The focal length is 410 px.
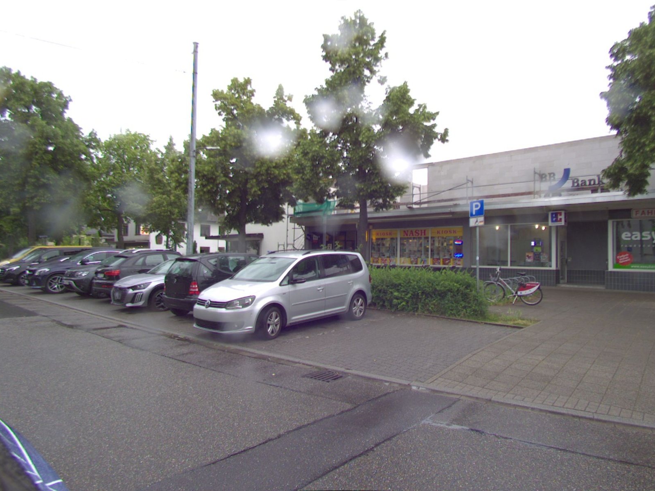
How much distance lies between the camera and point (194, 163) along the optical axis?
18962 millimetres

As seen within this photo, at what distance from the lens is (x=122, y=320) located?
404 inches

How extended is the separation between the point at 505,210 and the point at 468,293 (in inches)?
401

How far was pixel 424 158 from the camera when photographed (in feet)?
59.3

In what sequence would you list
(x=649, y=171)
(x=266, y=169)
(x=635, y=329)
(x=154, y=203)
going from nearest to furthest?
(x=635, y=329), (x=649, y=171), (x=266, y=169), (x=154, y=203)

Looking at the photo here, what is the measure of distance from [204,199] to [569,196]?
16891 mm

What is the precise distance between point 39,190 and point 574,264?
3162 cm

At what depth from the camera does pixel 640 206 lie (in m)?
15.7

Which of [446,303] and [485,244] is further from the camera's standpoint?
[485,244]

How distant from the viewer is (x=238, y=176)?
21404 mm

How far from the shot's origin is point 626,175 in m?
12.4

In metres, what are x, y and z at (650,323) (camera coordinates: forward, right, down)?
(8.67, 7.09, 1.66)

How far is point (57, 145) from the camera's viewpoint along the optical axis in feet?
87.3

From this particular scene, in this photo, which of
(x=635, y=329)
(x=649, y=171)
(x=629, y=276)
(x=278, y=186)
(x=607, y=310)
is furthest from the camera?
(x=278, y=186)

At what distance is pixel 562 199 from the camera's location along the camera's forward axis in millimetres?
16500

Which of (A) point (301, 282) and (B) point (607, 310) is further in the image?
(B) point (607, 310)

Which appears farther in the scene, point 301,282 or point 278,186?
point 278,186

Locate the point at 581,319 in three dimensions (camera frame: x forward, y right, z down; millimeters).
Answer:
(9291, 5916, 1684)

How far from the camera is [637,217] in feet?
52.4

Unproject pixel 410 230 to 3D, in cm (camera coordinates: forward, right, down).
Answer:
(2317, 477, -82)

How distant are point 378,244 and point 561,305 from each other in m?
13.7

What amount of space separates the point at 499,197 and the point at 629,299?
691 cm

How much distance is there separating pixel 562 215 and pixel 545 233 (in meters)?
4.77
